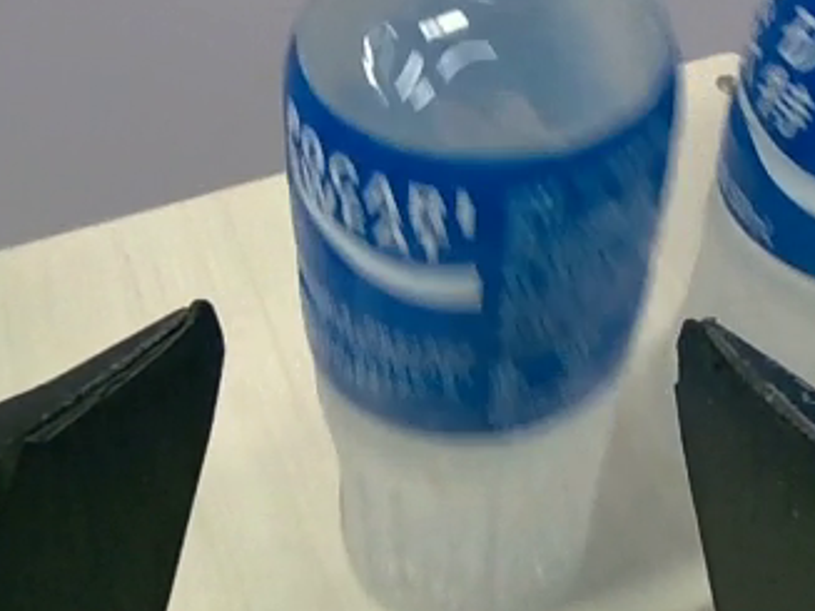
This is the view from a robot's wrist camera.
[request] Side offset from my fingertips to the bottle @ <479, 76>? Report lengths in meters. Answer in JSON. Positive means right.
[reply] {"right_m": 0.005}
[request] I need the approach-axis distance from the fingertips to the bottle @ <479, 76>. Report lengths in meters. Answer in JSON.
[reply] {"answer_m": 0.018}
